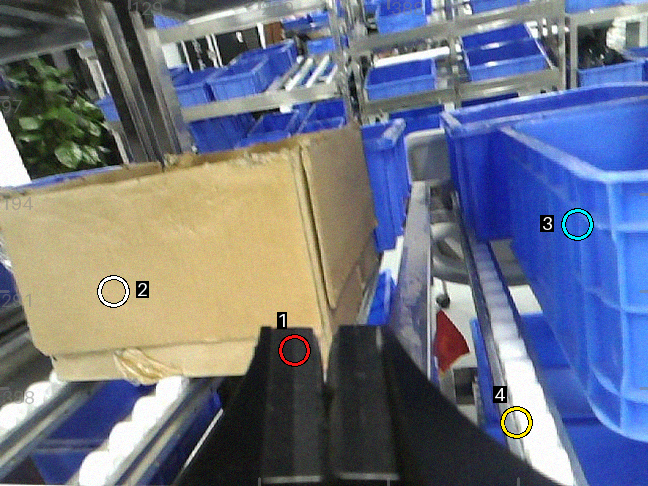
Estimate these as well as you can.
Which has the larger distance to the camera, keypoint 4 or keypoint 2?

Keypoint 2.

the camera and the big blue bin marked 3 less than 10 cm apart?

No.

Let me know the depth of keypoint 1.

~10.6 cm.

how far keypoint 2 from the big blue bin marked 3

~38.5 cm.

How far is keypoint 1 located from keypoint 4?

~29.6 cm.

